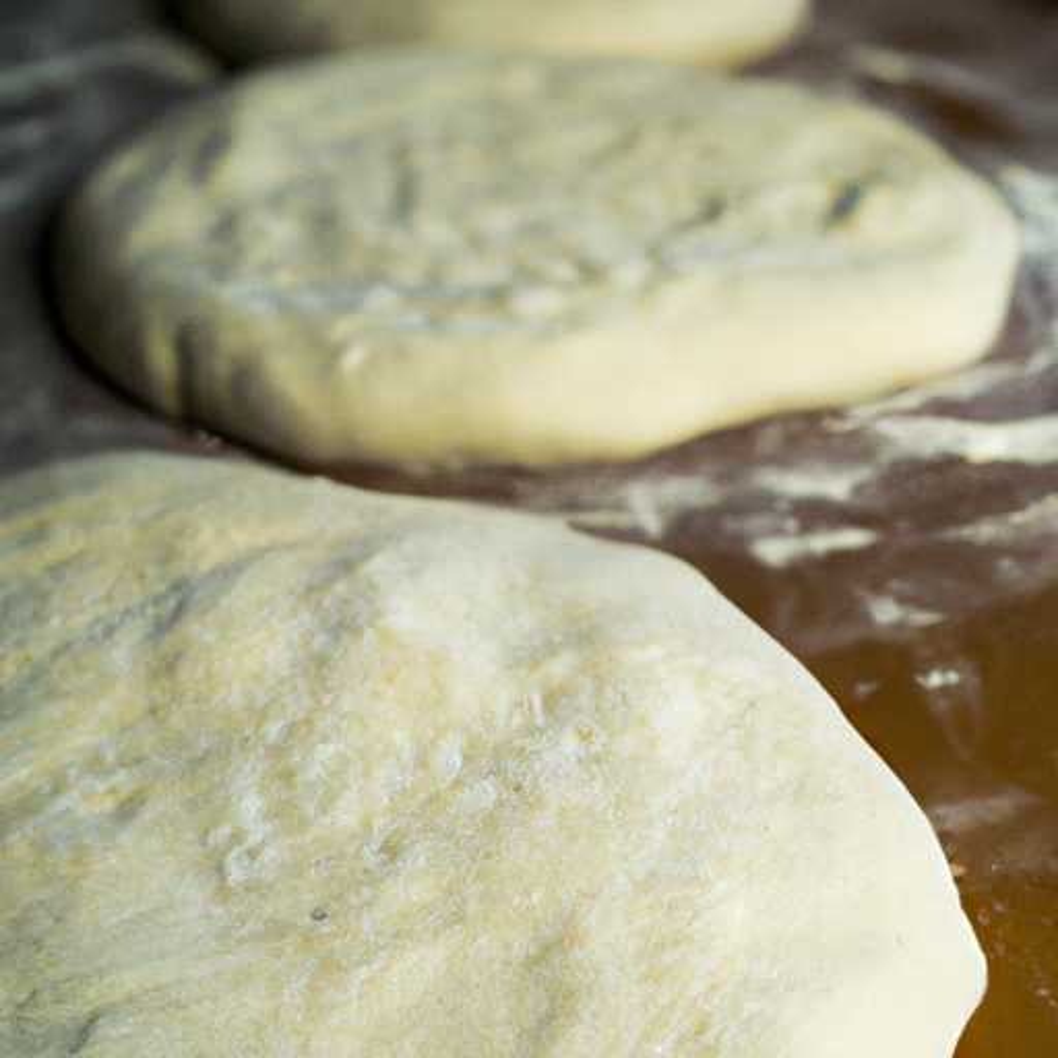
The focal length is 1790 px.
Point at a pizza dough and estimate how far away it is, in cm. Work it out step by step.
Position in the image: (527, 259)
Edges: (56, 259), (1015, 251)
Size in the image = √((1015 - 56)² + (259 - 251)²) = 959 px
Physical size ≈ 20.0 cm
Distance from the camera = focal length × physical size / size in the image = 1790 × 20.0 / 959 = 37.3 cm
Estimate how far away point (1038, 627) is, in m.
0.330
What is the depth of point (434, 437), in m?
0.352
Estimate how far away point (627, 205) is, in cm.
38.4
